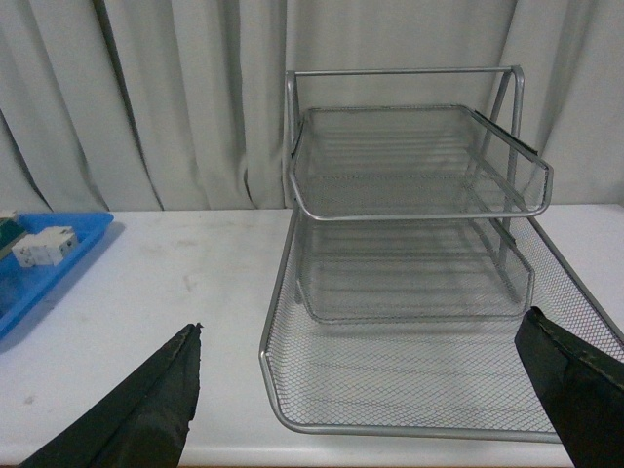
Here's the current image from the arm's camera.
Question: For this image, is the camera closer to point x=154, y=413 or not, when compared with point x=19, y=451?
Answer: yep

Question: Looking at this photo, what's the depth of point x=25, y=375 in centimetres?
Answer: 41.3

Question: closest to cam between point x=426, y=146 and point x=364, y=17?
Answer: point x=364, y=17

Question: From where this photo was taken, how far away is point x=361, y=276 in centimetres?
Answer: 53.5

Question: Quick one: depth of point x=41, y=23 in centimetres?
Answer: 52.6

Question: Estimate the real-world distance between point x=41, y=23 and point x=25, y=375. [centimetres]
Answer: 46.0

